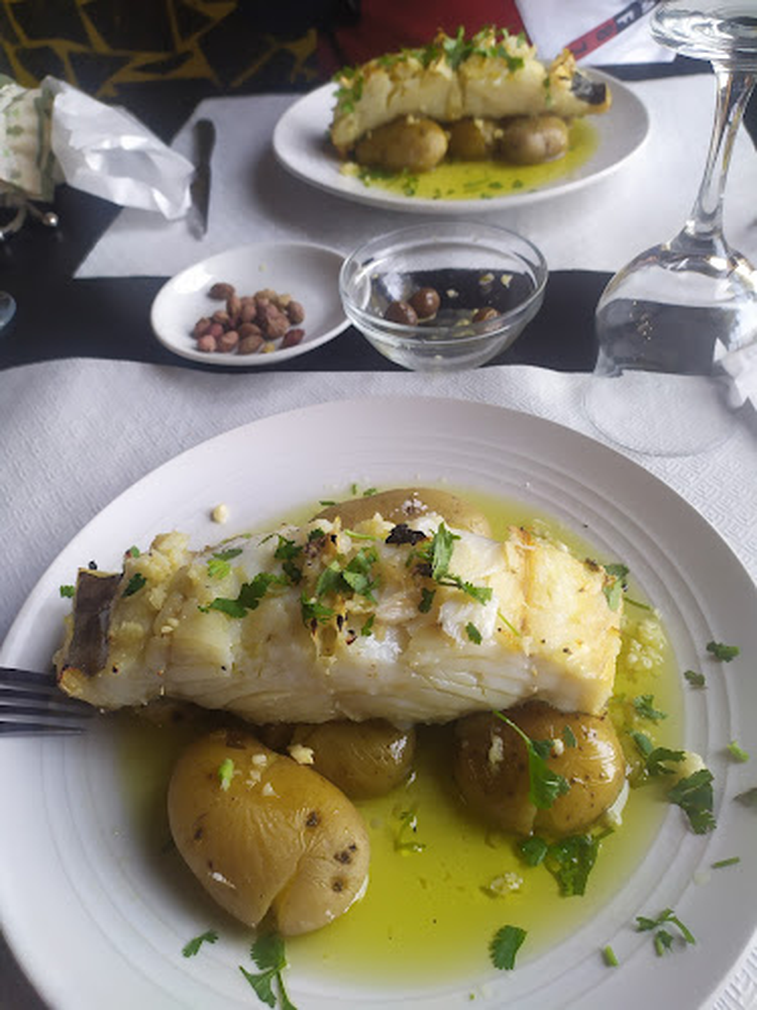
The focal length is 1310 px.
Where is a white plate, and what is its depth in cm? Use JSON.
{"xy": [326, 164], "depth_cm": 82.2}
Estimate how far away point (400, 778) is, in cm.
49.9
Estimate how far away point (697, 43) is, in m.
0.522
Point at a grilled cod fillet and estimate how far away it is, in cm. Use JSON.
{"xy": [346, 627], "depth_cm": 47.8}
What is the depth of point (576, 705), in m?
0.486
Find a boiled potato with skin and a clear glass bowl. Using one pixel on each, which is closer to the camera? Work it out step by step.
Boiled potato with skin: pixel (267, 833), depth: about 45.7 cm
Clear glass bowl: pixel (457, 285), depth: about 70.1 cm
Depths: 45.7 < 70.1
Closer to the camera: boiled potato with skin
